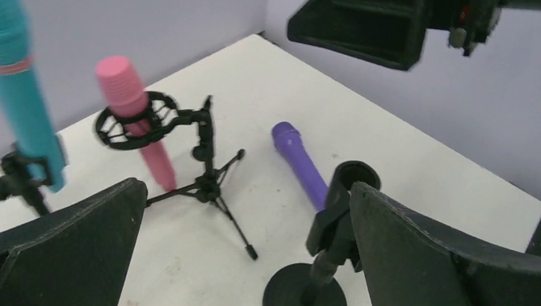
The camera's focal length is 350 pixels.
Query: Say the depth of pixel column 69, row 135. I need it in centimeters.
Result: 61.4 cm
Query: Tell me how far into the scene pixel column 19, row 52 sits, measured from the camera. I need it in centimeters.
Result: 24.2 cm
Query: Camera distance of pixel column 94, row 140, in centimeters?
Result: 61.3 cm
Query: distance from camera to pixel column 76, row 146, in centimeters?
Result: 60.0 cm
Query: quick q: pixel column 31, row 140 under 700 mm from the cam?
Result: yes
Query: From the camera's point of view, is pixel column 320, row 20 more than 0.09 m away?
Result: yes
